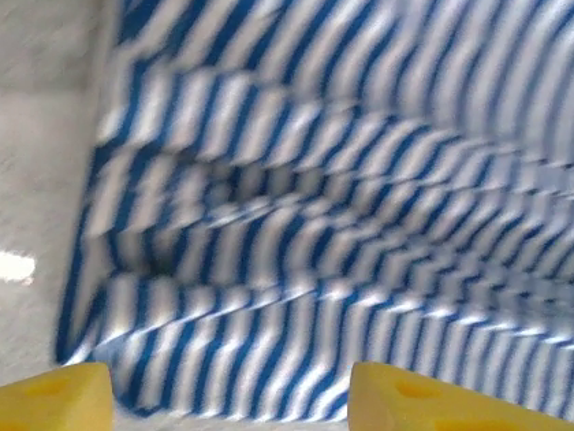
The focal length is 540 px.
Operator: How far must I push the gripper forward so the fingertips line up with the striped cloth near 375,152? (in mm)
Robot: Around 68 mm forward.
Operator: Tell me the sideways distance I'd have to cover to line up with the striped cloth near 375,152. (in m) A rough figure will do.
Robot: From here, 0.04 m right.
